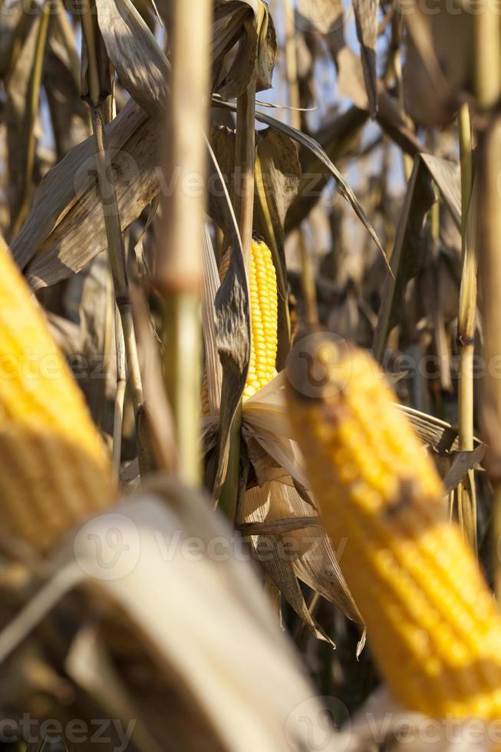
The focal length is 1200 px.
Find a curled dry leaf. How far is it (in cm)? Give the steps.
Pixel: (81, 202)
Opposite edges: (26, 275), (153, 121)
Span in pixels = sqrt((153 - 26)**2 + (275 - 121)**2) = 200 px
Actual span ~ 20.8 cm
Depth = focal length * actual span / span in pixels = 1200 * 20.8 / 200 = 124.8 cm
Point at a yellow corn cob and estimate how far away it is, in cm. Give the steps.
Pixel: (257, 321)
Opposite edges: (248, 397), (265, 242)
Span in pixels = sqrt((265 - 248)**2 + (397 - 242)**2) = 156 px
Actual span ~ 16.8 cm
Depth = focal length * actual span / span in pixels = 1200 * 16.8 / 156 = 129.2 cm
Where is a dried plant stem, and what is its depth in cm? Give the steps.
Pixel: (466, 340)
Opposite edges: (466, 107), (476, 549)
Span in pixels = sqrt((476 - 466)**2 + (549 - 107)**2) = 442 px
Actual span ~ 47.9 cm
Depth = focal length * actual span / span in pixels = 1200 * 47.9 / 442 = 130.0 cm
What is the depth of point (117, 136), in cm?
123.0
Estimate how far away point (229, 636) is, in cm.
77.8
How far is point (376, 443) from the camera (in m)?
0.843
